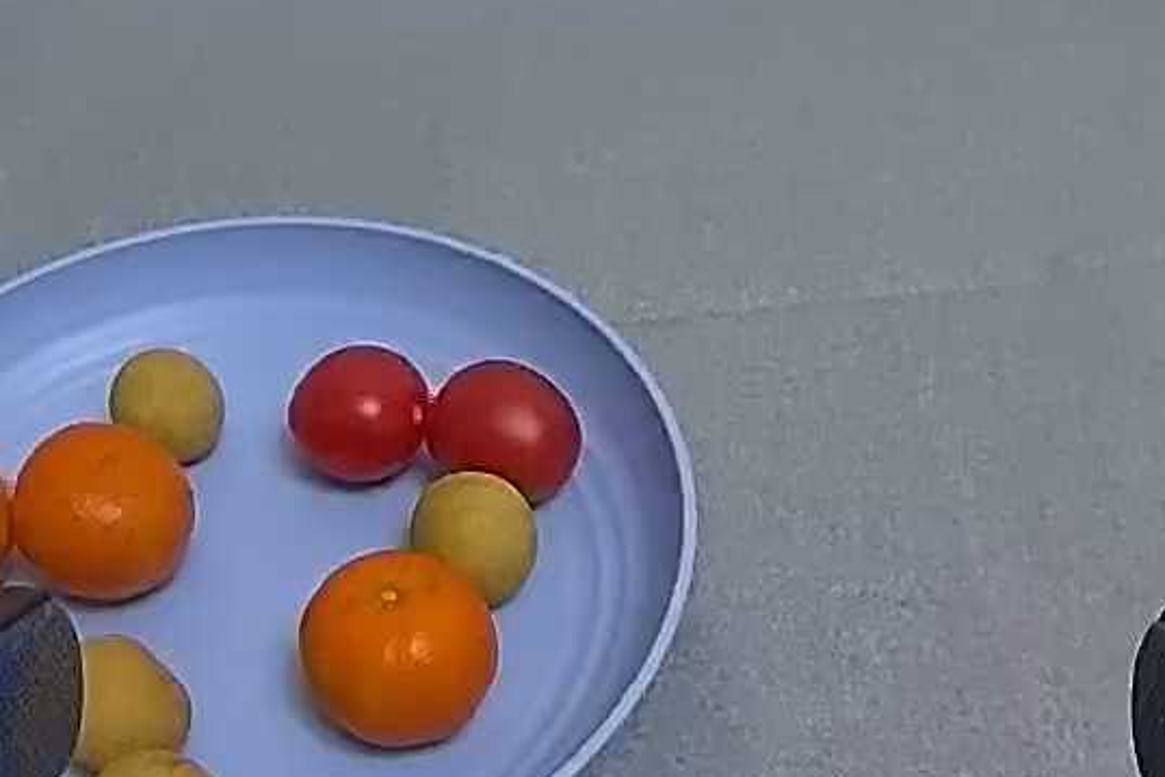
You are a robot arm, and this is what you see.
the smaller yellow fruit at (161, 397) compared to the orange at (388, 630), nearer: orange
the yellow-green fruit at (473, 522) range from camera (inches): 13
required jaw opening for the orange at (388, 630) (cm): 4
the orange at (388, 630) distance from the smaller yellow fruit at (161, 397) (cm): 10
